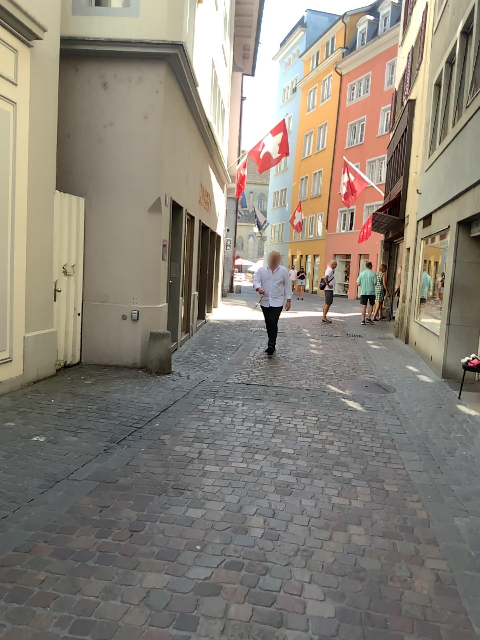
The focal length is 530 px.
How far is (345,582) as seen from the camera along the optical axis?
243 centimetres

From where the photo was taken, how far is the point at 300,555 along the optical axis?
8.63ft

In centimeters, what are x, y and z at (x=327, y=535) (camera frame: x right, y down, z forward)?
(47, 117, 286)

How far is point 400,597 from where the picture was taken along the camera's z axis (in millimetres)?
2350

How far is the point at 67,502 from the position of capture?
308cm

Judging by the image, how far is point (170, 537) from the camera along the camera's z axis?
2.72m

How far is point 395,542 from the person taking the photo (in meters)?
2.84

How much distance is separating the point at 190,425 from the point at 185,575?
2.29m

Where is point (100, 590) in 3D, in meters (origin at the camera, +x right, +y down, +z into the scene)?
(-0.60, 1.15, 2.26)

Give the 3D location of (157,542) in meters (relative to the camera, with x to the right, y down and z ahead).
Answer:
(-0.42, 1.12, 2.66)

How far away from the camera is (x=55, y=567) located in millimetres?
2414

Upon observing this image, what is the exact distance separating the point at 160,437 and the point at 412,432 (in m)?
2.31

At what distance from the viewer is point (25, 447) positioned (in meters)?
3.89

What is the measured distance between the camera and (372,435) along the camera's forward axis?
15.5 feet
